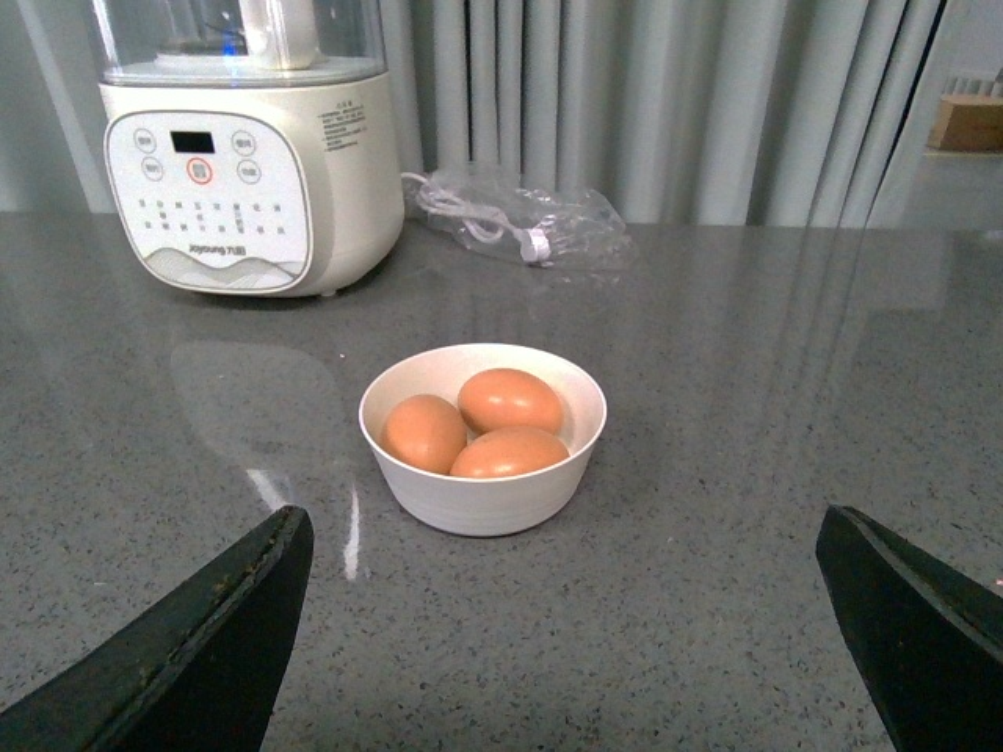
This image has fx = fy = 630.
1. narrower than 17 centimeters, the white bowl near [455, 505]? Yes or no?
yes
